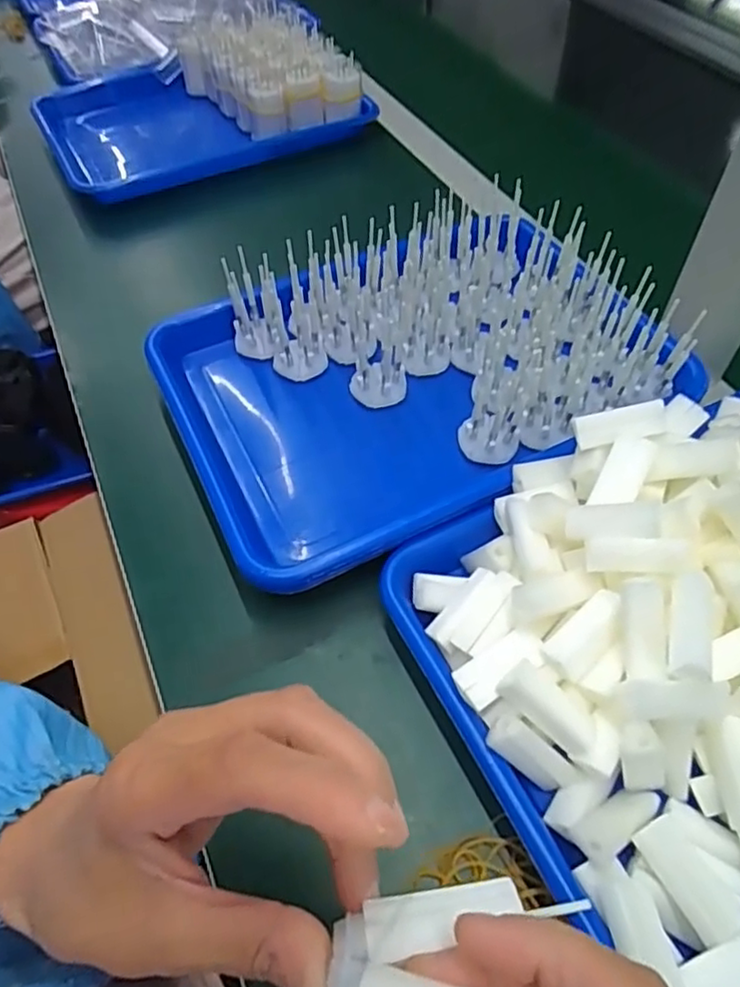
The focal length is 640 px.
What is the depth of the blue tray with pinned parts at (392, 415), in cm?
43.5
